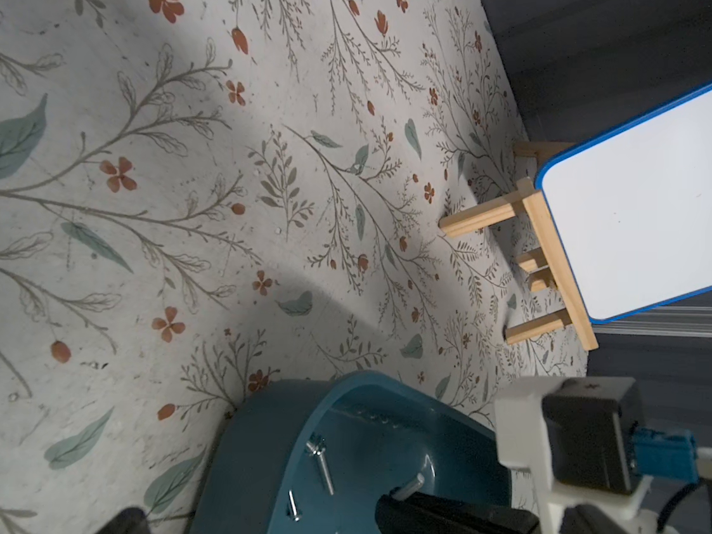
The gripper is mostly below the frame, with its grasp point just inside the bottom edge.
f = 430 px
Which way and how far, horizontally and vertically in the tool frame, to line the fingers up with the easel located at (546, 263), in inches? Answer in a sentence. The alignment correction needed for the easel located at (546, 263) in the tool frame is 7.0 inches to the right and 2.8 inches down.
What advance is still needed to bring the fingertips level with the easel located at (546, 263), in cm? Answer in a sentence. Measured along the approach axis, the fingertips are short of the easel located at (546, 263) by 29.4 centimetres.
